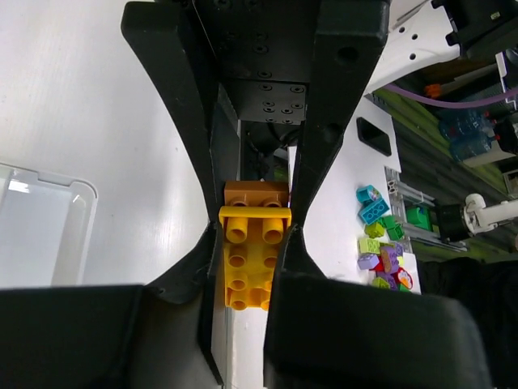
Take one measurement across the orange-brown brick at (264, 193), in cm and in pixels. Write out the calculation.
True size ≈ 3.1 cm
Opposite edges: (224, 193), (287, 194)
Size in the image = sqrt((287 - 224)^2 + (194 - 193)^2) = 63 px
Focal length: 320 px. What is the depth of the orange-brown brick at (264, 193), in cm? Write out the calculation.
Distance from the camera = focal length * true size / size in the image = 320 * 3.1 / 63 = 15.7 cm
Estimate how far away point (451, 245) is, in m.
0.985
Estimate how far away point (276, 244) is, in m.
0.142
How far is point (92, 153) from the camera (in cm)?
40.0
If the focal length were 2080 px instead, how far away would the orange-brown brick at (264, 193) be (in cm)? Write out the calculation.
Distance from the camera = focal length * true size / size in the image = 2080 * 3.1 / 63 = 102.3 cm
